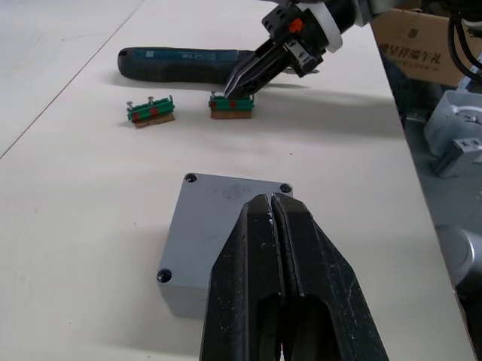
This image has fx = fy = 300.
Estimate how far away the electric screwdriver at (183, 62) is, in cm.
33.6
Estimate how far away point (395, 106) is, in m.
0.343
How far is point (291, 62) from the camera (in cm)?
28.9
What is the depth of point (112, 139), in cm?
29.6
